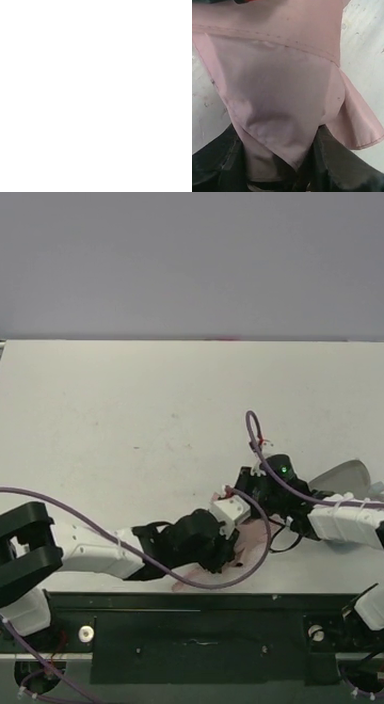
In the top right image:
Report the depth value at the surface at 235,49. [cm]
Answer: 11.0 cm
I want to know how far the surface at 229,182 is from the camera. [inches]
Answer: 2.9 in
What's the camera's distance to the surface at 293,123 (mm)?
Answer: 110 mm
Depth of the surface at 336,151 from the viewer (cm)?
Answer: 9.2 cm
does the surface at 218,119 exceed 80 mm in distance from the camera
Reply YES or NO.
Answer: YES
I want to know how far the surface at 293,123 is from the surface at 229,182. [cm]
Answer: 4.1 cm
